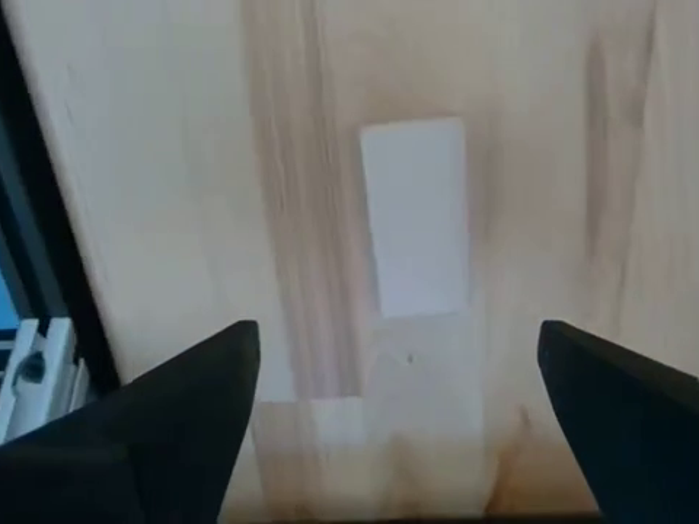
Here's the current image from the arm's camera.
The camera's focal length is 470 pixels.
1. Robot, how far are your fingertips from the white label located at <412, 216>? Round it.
5 cm
